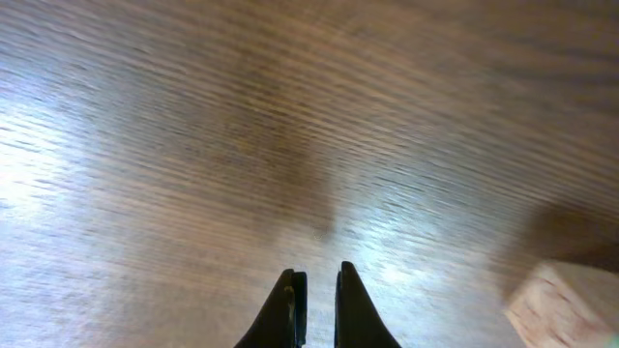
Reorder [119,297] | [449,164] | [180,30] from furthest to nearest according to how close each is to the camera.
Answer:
[119,297], [449,164], [180,30]

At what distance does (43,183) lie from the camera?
9.1cm

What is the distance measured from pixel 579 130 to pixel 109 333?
7.00 inches

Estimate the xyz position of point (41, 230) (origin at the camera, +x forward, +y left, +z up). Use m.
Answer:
(0.098, 0.085, -0.018)

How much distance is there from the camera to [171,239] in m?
0.102

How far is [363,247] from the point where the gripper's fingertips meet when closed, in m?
0.024

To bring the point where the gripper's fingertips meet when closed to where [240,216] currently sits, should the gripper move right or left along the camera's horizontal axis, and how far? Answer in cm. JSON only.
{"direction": "left", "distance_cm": 2.1}

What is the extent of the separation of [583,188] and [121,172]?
0.143m

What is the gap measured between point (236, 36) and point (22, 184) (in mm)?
77

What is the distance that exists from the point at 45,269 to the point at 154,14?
9.4cm

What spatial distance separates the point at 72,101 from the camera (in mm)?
80

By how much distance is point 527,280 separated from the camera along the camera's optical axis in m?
0.119

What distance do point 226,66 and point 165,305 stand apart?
0.092m

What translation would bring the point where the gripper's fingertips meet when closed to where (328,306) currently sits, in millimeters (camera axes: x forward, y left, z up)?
(26, -8, -17)

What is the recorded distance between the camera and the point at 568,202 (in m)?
0.102

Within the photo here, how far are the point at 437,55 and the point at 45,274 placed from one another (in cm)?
14.2

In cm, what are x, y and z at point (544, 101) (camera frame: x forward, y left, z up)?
(8.5, -6.4, 2.0)

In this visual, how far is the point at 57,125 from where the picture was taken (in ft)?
0.271

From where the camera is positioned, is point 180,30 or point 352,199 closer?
point 180,30

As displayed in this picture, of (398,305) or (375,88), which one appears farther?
(398,305)

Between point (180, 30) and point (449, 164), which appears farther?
point (449, 164)

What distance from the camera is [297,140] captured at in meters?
0.088

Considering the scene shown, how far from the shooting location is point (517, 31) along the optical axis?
7.6 cm

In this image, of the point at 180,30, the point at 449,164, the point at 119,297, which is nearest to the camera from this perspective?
the point at 180,30

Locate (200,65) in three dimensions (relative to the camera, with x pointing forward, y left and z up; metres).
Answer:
(0.077, 0.027, 0.027)

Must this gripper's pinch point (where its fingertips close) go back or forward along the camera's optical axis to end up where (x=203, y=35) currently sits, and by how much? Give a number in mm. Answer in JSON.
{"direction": "back", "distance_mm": 21}

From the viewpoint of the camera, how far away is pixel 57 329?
0.396 ft
